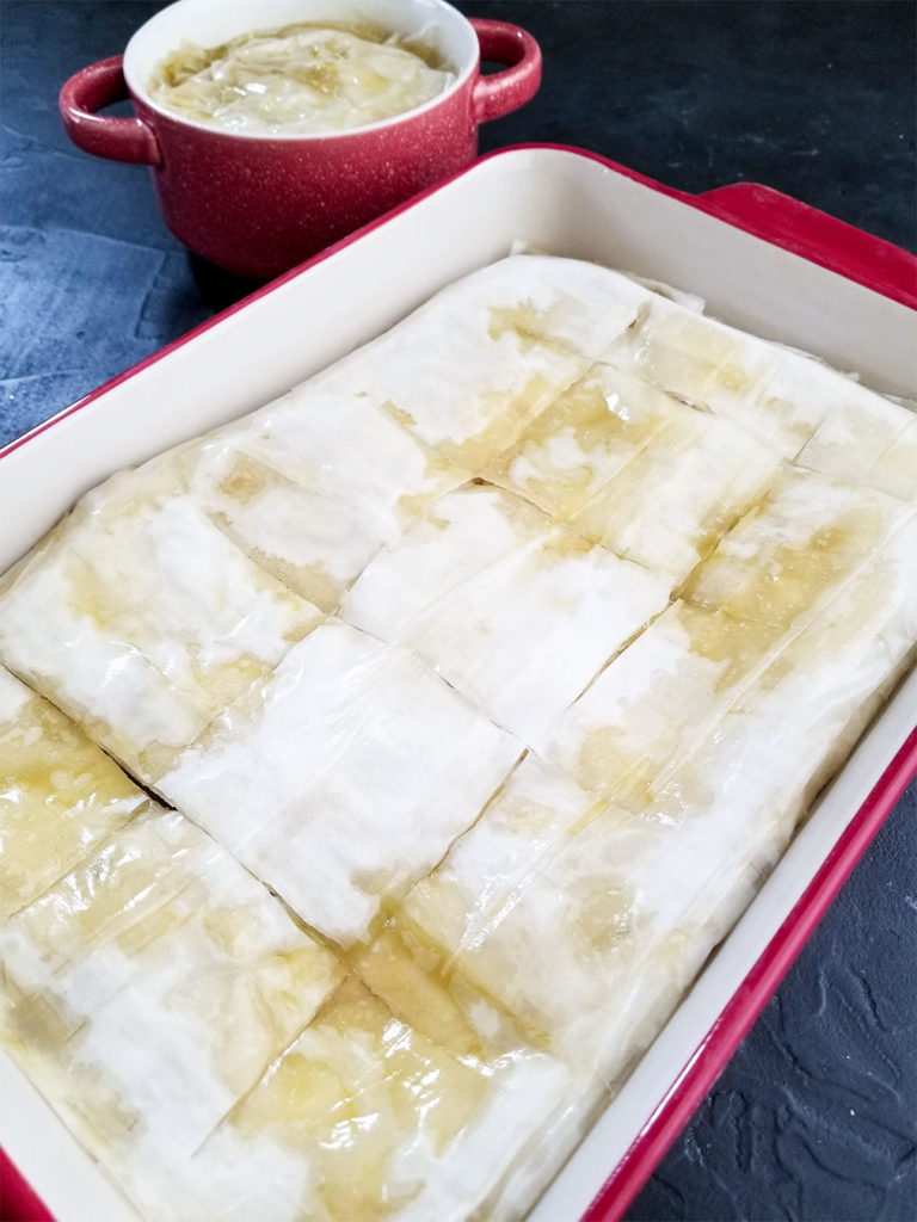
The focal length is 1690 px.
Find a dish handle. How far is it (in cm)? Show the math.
Pixel: (102, 125)
Opposite edges: (74, 73), (139, 164)
Apparent size = √((139 − 74)² + (164 − 73)²) = 112 px
Actual size ≈ 3.6 cm
Distance from the camera = focal length × actual size ÷ apparent size = 1690 × 3.6 ÷ 112 = 54.3 cm
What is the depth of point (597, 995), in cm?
40.0
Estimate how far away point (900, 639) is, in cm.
45.4
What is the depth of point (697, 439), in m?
0.509
